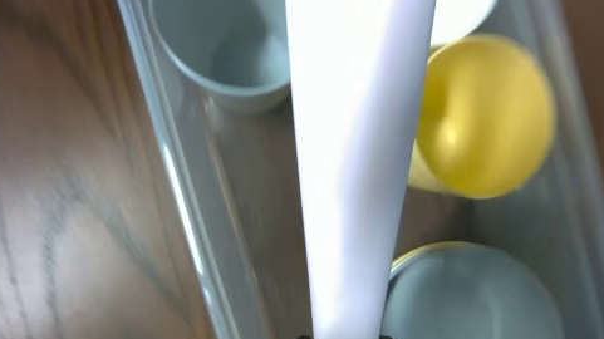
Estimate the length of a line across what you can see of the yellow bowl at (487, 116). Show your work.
Physical span ~ 7.7 cm
Edge pixels: (474, 197), (501, 38)
Span in pixels = sqrt((501 - 474)**2 + (197 - 38)**2) = 161 px
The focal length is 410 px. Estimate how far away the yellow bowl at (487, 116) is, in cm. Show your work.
Distance = focal length * physical span / span in pixels = 410 * 7.7 / 161 = 19.6 cm
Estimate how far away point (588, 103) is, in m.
0.30
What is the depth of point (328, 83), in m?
0.07
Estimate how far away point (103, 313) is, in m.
0.25
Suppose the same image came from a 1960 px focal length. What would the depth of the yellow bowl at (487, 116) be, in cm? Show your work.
Distance = focal length * physical span / span in pixels = 1960 * 7.7 / 161 = 93.7 cm
